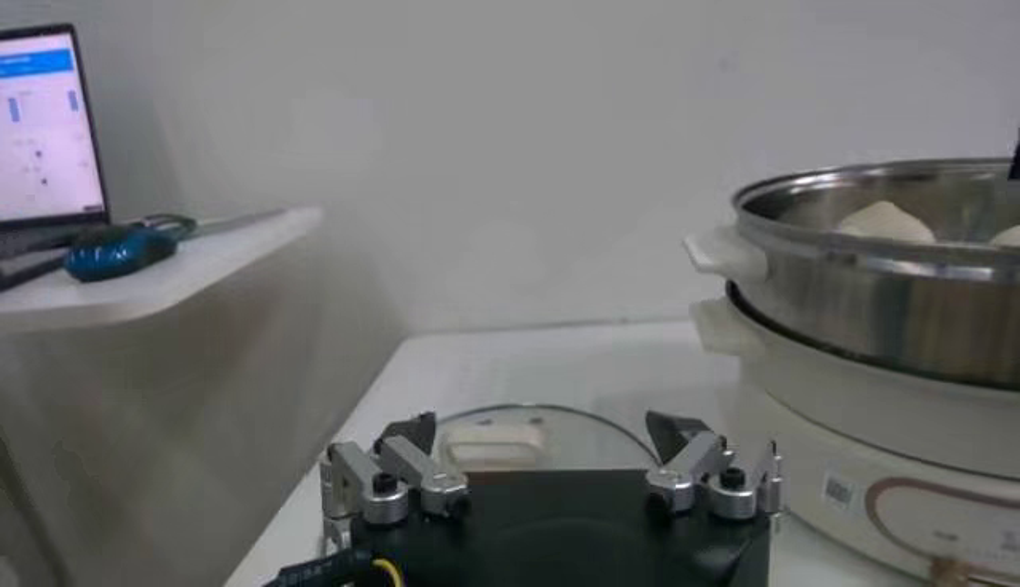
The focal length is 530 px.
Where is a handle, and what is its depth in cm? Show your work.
Pixel: (724, 256)
Opposite edges: (689, 255), (765, 255)
Span in the image = 765 − 689 = 76 px
True span ≈ 5.1 cm
Distance from the camera = focal length × true span ÷ span in the image = 530 × 5.1 ÷ 76 = 35.6 cm
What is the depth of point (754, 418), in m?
0.399
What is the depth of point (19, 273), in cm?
45.5
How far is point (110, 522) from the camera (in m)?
1.029
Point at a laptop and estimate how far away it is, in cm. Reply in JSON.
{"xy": [51, 174], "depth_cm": 65.9}
